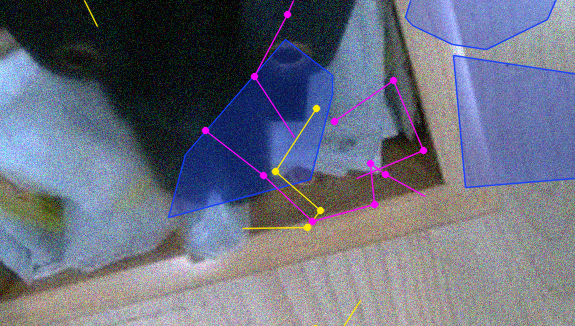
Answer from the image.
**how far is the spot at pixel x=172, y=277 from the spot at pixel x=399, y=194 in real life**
6.6 cm

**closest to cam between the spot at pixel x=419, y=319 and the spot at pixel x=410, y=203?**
the spot at pixel x=410, y=203

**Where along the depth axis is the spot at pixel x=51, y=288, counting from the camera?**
17.0 cm

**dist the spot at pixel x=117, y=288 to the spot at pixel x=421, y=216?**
8.6 cm

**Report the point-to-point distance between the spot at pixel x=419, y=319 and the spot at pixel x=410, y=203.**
12.5 cm

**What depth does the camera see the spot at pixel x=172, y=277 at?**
16.4 cm

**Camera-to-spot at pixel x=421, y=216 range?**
15.1 cm

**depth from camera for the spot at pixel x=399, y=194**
15.0 cm

